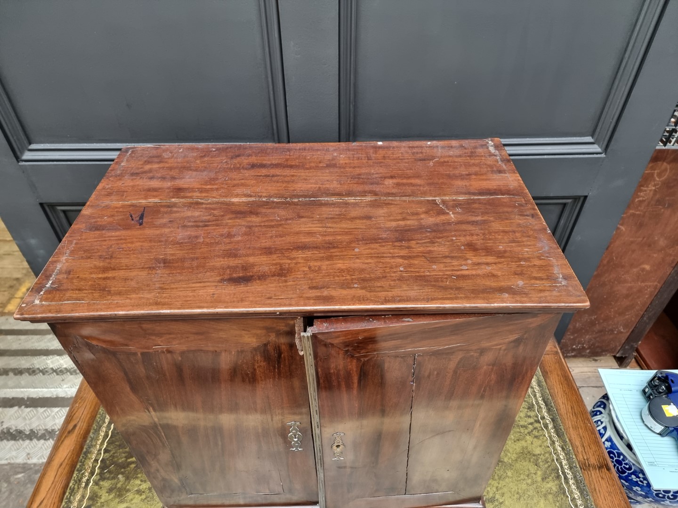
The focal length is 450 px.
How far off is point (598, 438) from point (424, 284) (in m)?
0.80

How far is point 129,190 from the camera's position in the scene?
778 mm

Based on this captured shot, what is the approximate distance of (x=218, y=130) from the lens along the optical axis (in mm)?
1040

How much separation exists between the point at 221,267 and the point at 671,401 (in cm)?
116

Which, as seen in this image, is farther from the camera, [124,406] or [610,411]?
[610,411]

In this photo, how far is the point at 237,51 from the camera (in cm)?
94

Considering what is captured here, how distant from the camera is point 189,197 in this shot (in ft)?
2.51

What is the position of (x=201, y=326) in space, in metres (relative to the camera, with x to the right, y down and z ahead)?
(-0.19, 0.10, 0.62)

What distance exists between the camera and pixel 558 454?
1.08 meters

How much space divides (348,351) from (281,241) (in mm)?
194

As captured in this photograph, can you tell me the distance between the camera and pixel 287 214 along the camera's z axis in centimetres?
74

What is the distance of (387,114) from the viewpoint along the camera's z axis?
102 centimetres

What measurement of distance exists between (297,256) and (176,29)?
0.58 meters

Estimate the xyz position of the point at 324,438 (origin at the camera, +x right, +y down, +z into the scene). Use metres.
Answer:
(-0.02, 0.31, 0.76)

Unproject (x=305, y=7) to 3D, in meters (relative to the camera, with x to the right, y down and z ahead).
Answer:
(-0.06, -0.48, 0.88)

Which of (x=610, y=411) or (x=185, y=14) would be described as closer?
(x=185, y=14)

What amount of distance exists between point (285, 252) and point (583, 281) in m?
1.06

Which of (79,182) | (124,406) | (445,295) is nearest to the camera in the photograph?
(445,295)

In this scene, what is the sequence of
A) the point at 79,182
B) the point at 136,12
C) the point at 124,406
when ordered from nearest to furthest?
the point at 124,406 < the point at 136,12 < the point at 79,182

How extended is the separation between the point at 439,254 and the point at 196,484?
26.2 inches

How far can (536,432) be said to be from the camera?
112cm

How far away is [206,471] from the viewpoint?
0.86 m
